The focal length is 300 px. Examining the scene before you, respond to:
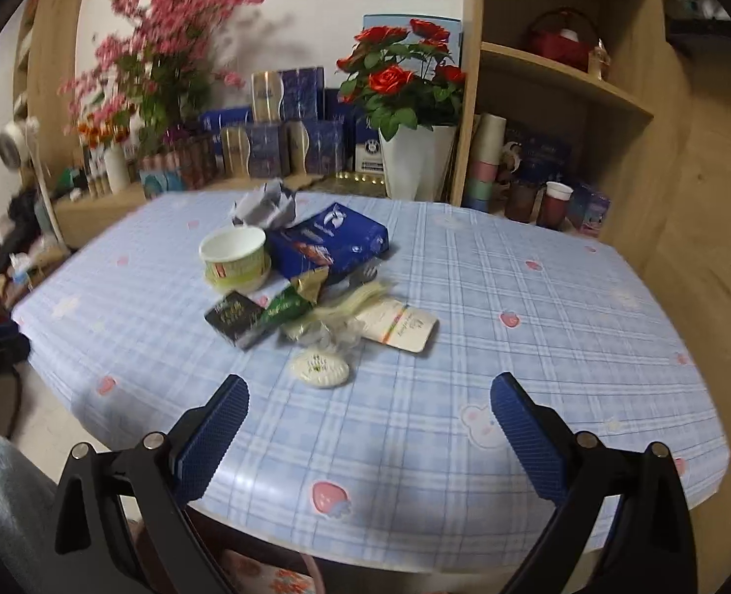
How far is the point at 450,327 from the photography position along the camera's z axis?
0.318 m

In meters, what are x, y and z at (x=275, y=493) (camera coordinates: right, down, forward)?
(-0.065, 0.141, 0.177)

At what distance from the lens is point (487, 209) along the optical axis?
0.630 m

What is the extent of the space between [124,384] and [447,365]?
0.331 metres

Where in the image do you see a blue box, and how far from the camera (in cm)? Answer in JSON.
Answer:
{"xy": [329, 241], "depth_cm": 42.5}

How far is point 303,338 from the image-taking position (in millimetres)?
268

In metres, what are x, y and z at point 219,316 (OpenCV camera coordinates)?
(-0.154, 0.021, 0.291)

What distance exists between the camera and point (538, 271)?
1.370 ft

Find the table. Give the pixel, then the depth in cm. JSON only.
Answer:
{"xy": [541, 322], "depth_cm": 32.7}

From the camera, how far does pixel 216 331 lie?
0.939 feet

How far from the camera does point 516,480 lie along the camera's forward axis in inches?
7.18

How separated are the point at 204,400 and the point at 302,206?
0.430 metres

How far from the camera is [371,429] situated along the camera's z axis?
22.4 cm

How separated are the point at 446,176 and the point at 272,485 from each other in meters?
0.663

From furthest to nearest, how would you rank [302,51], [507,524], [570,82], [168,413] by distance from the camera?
[302,51] > [570,82] > [168,413] > [507,524]

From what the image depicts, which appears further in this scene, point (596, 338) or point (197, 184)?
point (197, 184)

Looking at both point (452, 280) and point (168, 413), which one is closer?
point (168, 413)

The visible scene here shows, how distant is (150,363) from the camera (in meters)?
0.255

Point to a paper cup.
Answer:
(233,257)
